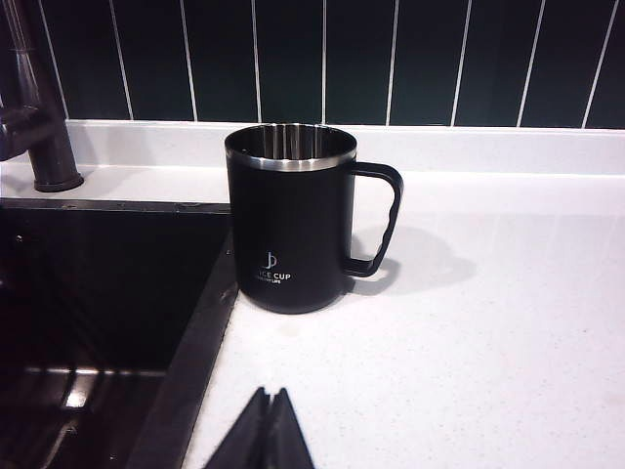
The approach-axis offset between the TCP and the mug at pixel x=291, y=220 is 6.5 inches.
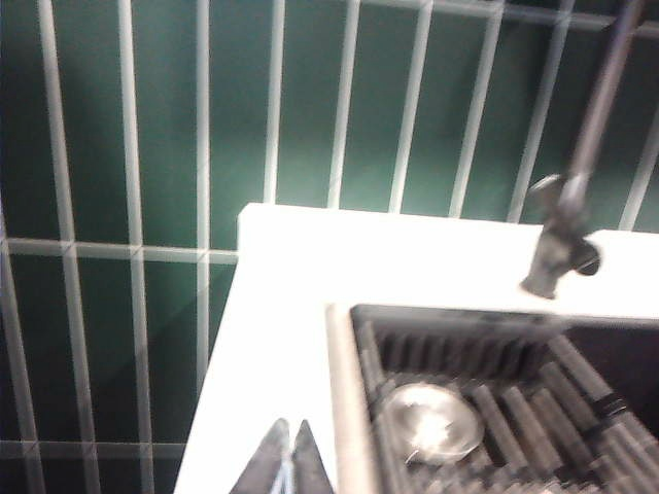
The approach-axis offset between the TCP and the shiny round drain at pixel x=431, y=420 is 8.5 inches.
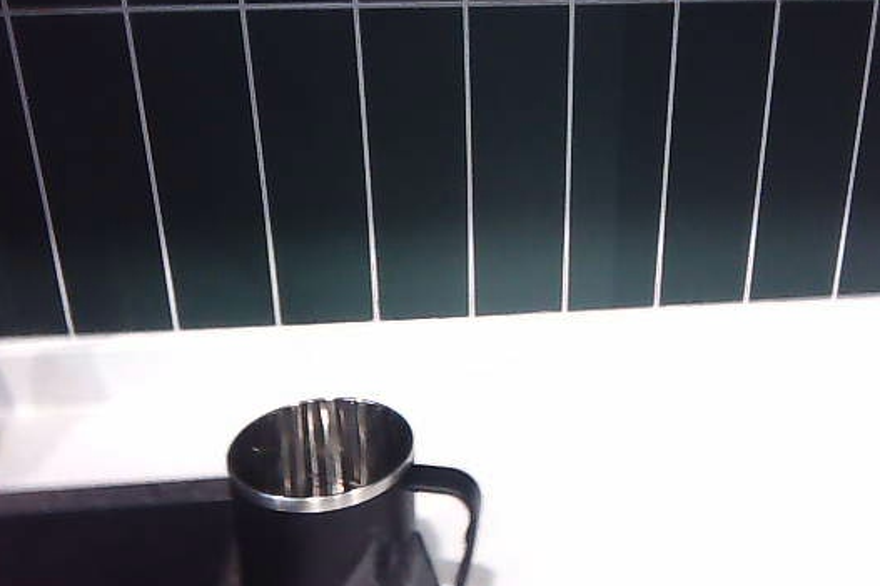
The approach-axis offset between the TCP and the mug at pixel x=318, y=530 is 5.8 inches.
